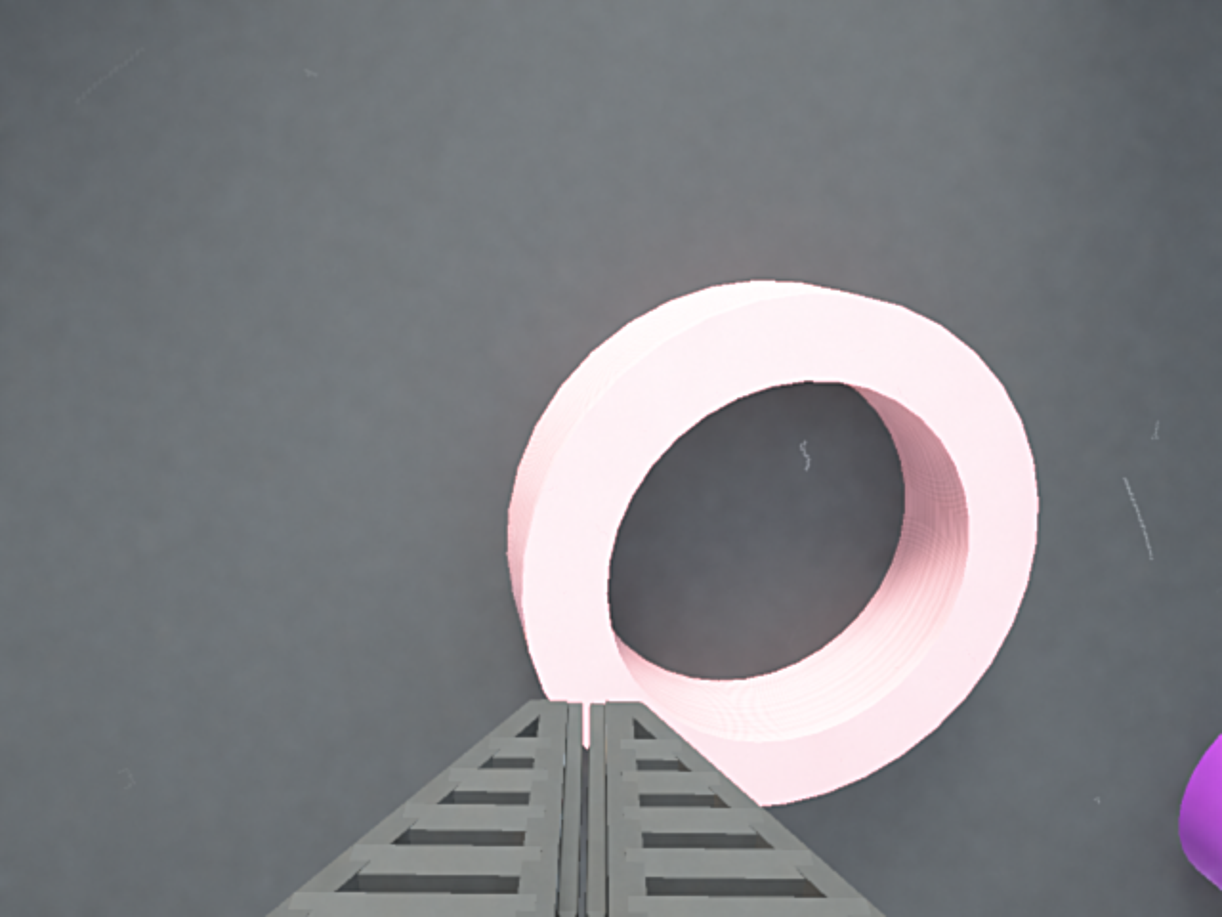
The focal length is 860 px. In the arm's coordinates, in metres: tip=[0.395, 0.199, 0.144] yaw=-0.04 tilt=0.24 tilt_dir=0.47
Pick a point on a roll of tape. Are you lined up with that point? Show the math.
Roll of tape: at (915, 604)
Spot straight below the gripper: (508, 515)
Gap right in the picture ≈ 0.088 m
Gap up in the picture ≈ -0.021 m
Picture right, in the arm's axes = (cos(yaw), sin(yaw)) = (cos(-0.04), sin(-0.04)) = (0.999, -0.040)
Picture up, in the arm's axes = (-sin(yaw), cos(yaw)) = (0.040, 0.999)
Move = gap right · picture right + gap up · picture up = 0.088 · (0.999, -0.040) + (-0.021) · (0.040, 0.999) = (0.087, -0.024) m
Goal = tip + move = (0.395, 0.199) + (0.087, -0.024) = (0.482, 0.175) m
Length of the move = √(0.087² + (-0.024)²) = 0.090 m
Lined up (within 0.02 m)? 0.090 ≥ 0.02, so no
